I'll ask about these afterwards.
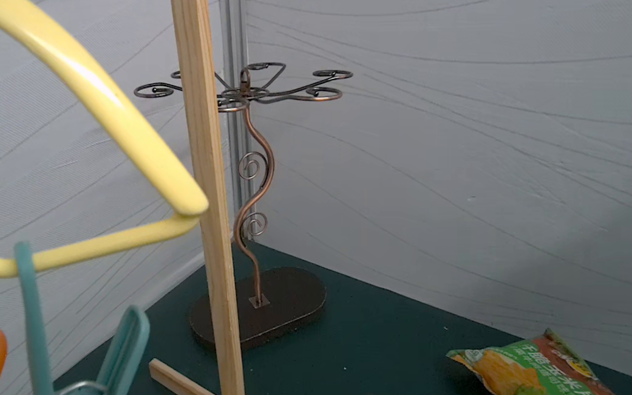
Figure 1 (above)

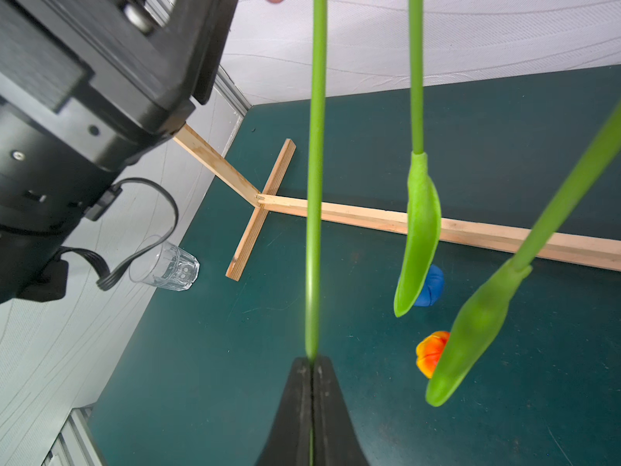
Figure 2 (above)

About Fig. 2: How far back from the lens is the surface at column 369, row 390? 30.3 centimeters
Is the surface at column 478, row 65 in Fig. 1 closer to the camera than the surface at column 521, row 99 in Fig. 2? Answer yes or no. no
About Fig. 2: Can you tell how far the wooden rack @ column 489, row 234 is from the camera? 27.7 centimeters
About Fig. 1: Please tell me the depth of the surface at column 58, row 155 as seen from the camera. 45.1 centimeters
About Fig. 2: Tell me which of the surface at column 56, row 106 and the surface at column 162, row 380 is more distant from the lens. the surface at column 162, row 380
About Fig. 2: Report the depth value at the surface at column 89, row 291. 50.7 centimeters
